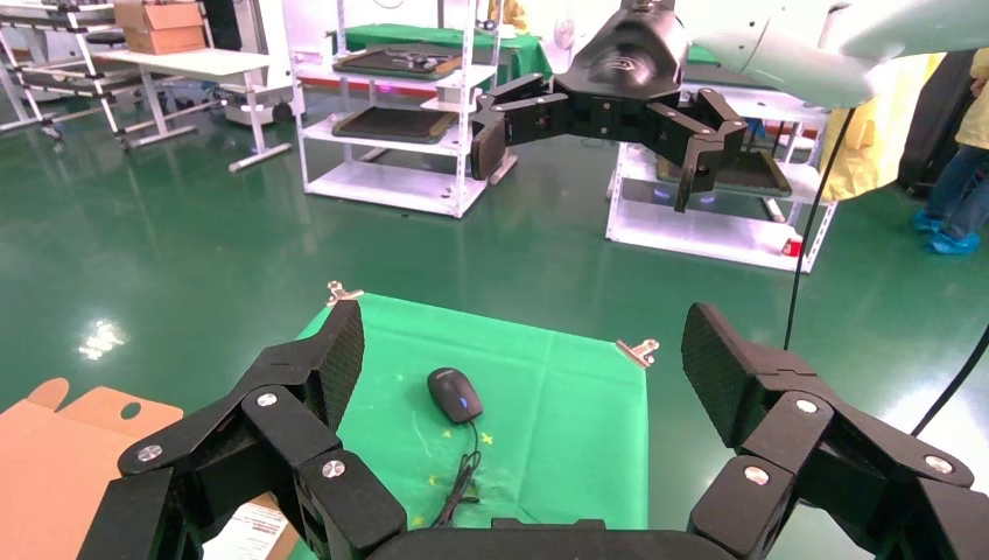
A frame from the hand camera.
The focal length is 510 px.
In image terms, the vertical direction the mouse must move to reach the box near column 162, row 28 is up.
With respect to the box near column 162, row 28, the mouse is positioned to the right in the frame.
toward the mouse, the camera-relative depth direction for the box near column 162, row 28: closer
